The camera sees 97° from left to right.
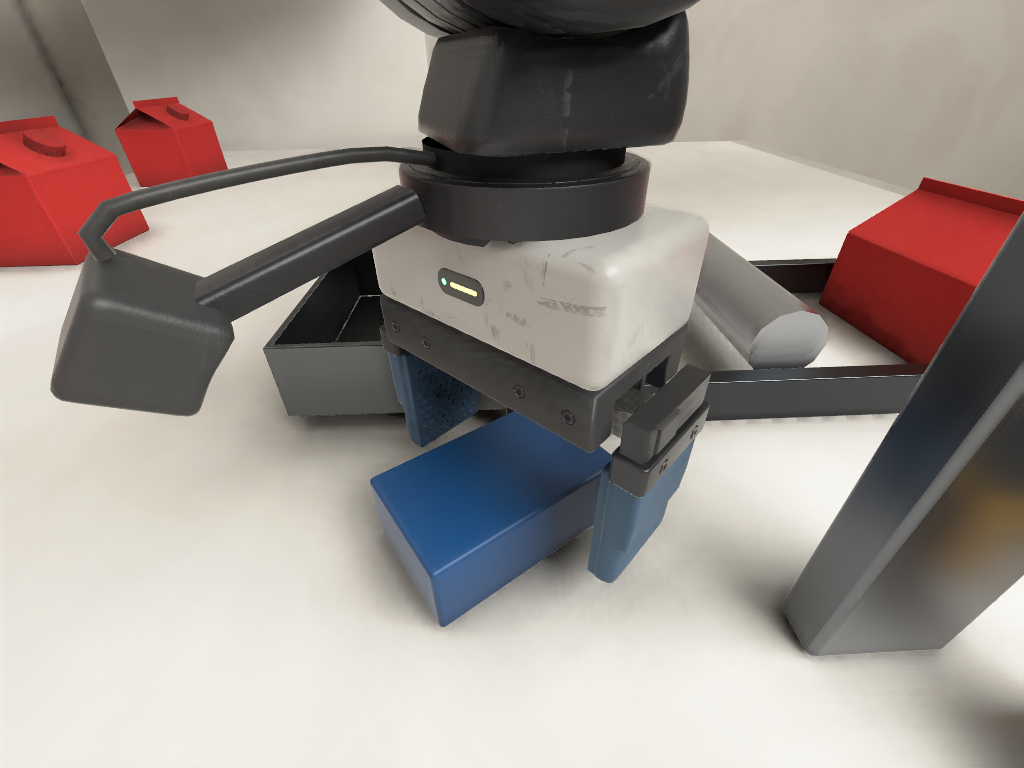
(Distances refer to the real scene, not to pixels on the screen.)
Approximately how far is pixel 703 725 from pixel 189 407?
172mm

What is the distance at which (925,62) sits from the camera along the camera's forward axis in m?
1.405

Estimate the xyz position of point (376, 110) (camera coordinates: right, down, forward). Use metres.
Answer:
(-0.352, -0.711, 1.180)

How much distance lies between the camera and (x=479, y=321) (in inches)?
5.13

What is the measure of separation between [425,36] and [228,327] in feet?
4.370

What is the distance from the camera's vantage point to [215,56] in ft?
3.610

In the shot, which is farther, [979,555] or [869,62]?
[869,62]

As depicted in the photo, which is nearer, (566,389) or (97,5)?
(566,389)

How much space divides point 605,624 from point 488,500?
0.063 m

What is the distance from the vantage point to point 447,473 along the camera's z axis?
0.186 meters

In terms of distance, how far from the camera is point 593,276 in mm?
97

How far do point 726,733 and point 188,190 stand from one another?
0.202m

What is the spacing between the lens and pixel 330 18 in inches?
42.12

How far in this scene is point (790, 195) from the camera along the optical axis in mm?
707

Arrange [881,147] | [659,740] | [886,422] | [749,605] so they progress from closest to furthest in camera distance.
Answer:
[659,740] → [749,605] → [886,422] → [881,147]

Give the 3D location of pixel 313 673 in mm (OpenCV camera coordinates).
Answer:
(-69, 100, 157)

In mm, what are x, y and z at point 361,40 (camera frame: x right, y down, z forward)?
(-364, -830, 1096)

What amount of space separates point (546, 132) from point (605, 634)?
0.538 feet

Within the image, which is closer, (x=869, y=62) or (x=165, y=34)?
(x=165, y=34)

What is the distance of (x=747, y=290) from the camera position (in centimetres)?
27.4

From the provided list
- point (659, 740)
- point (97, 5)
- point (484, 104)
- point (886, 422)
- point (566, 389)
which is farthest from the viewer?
point (97, 5)

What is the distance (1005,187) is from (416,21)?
7.973 ft

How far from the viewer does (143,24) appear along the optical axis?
1.060 metres
